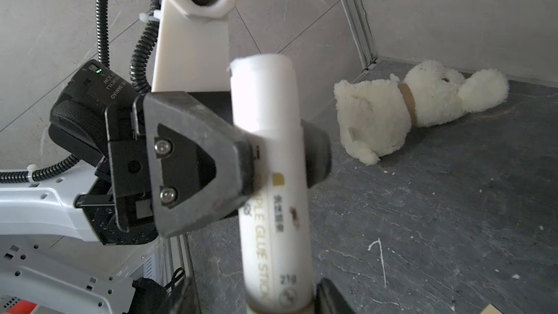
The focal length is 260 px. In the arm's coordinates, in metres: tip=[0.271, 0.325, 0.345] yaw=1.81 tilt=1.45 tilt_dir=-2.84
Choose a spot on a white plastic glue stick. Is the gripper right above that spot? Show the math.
White plastic glue stick: at (274, 249)
Spot straight below the gripper: below the image
Error right in the image ≈ 0.018 m
Error up in the image ≈ -0.001 m
Image right, in the arm's axes = (cos(yaw), sin(yaw)) = (cos(1.81), sin(1.81)) = (-0.237, 0.972)
Image up, in the arm's axes = (-sin(yaw), cos(yaw)) = (-0.972, -0.237)
Move = error right · image right + error up · image up = 0.018 · (-0.237, 0.972) + (-0.001) · (-0.972, -0.237) = (-0.003, 0.018) m
Goal = tip + move = (0.271, 0.325) + (-0.003, 0.018) = (0.268, 0.343) m
Distance to move = √((-0.003)² + 0.018²) = 0.018 m
Lined up (within 0.02 m)? 0.018 < 0.02, so yes
